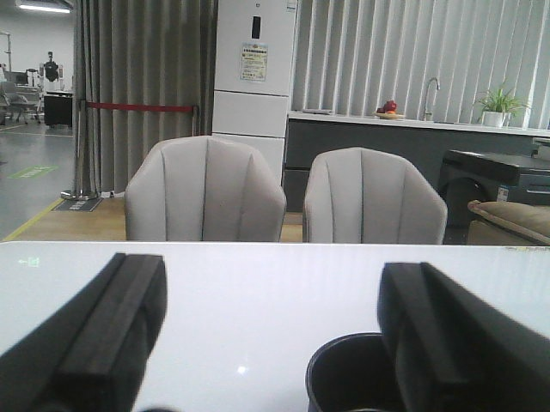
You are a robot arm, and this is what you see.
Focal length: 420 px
estimated 3D distance, the spot at (429, 199) to the spot at (139, 310):
54.0 inches
closer to viewer the spot at (396, 158) vs the spot at (139, 310):
The spot at (139, 310)
the spot at (180, 380) depth estimate:
18.1 inches
foreground pick, the spot at (429, 199) vs the spot at (524, 169):
The spot at (429, 199)
Distance (the spot at (357, 322), the spot at (396, 158)):
37.3 inches
